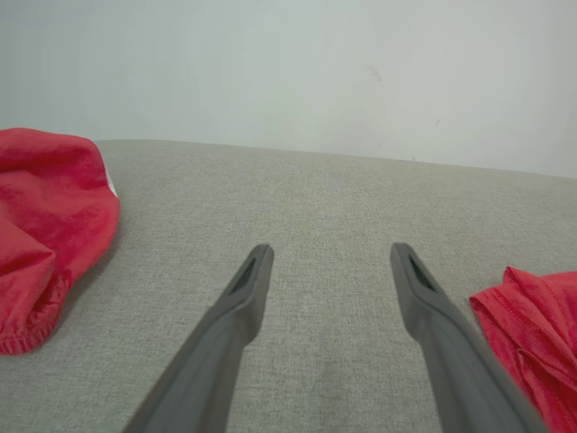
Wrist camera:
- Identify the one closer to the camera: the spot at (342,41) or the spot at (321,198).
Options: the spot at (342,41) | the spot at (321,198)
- the spot at (321,198)
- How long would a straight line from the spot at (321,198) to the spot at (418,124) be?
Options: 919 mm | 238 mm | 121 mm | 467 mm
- 467 mm
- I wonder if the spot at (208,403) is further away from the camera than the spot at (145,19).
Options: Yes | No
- No
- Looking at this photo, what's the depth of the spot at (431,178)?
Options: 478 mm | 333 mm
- 333 mm
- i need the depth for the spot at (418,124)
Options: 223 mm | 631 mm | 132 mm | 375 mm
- 631 mm
